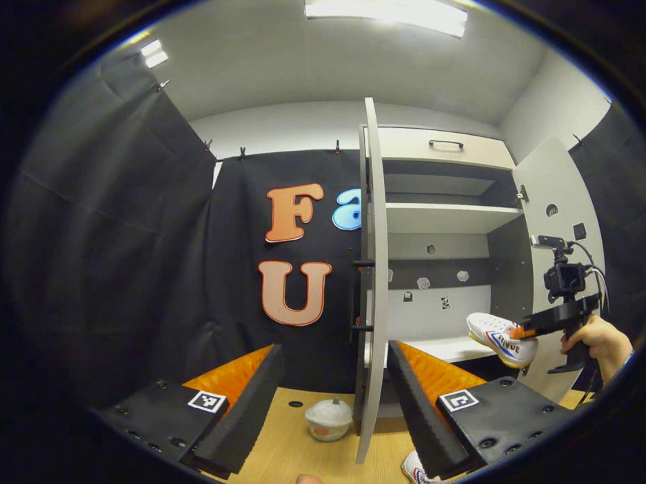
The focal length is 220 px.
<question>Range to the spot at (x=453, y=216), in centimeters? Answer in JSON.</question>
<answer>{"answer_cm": 56.0}</answer>
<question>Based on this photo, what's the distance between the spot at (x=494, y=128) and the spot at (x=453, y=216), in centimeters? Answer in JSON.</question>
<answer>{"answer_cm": 242.9}</answer>
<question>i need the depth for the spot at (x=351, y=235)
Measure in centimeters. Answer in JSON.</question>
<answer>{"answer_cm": 92.3}</answer>
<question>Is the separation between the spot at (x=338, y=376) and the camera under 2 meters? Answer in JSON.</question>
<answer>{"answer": true}</answer>
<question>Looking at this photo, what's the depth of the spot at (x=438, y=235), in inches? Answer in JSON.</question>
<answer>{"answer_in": 28.6}</answer>
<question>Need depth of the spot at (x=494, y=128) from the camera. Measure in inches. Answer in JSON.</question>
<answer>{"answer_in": 65.0}</answer>
